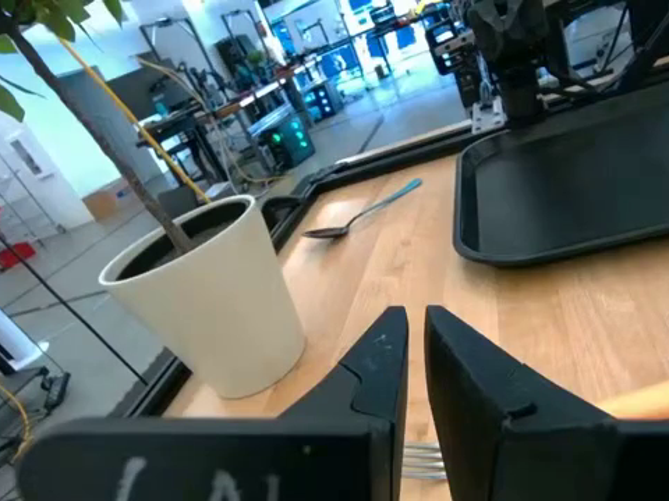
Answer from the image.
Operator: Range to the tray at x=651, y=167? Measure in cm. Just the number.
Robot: 42
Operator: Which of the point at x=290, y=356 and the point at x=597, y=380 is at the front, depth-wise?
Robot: point at x=597, y=380
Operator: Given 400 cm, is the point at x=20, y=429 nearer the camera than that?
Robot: yes
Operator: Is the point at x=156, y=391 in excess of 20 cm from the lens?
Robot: yes
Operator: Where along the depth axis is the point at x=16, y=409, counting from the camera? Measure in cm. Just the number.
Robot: 243
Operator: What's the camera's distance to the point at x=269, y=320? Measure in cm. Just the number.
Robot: 37
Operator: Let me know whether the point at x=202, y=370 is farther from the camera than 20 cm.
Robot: yes
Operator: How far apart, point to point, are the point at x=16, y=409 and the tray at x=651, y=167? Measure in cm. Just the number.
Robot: 294
